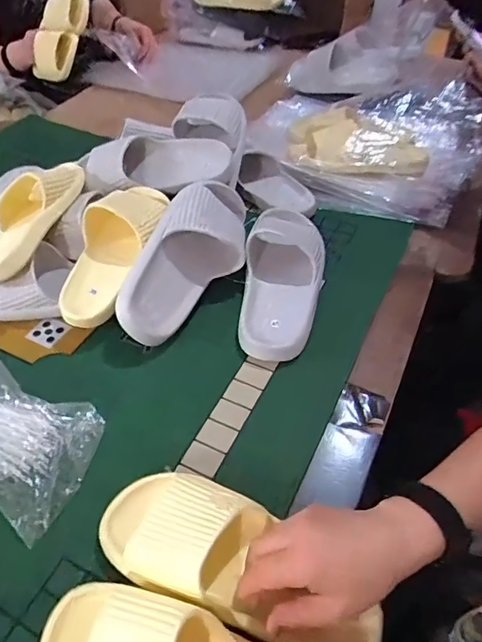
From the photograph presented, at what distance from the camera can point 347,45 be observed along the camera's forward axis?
1.086m

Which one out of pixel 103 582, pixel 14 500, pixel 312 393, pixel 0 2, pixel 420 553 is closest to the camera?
pixel 420 553

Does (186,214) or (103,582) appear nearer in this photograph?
(103,582)

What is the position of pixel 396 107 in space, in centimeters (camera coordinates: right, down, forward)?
(28.9, -39.6, 87.3)

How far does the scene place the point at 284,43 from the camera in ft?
4.682

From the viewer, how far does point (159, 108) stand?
1.102 m

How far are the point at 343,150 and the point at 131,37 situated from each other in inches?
31.10

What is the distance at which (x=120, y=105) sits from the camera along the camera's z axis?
111.3cm

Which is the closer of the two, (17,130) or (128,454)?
(128,454)

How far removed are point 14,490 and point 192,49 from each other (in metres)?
1.340

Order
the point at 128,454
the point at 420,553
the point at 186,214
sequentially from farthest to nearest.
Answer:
the point at 186,214
the point at 128,454
the point at 420,553

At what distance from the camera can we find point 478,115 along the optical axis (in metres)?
0.926

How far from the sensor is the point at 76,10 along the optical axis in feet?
3.533

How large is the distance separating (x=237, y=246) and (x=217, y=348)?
14.3 centimetres

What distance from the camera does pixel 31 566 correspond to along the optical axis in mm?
427

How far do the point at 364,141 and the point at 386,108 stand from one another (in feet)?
0.318

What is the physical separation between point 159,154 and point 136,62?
727 mm

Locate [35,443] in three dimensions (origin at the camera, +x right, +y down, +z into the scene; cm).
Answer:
(-21.5, 12.8, 49.1)

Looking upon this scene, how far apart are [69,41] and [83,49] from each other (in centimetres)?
3.6

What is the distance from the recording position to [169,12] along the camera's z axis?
134.5 centimetres

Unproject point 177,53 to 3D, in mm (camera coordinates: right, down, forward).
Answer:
(-185, -782, 1372)

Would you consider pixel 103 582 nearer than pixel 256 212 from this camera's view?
Yes

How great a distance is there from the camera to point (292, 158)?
867 millimetres
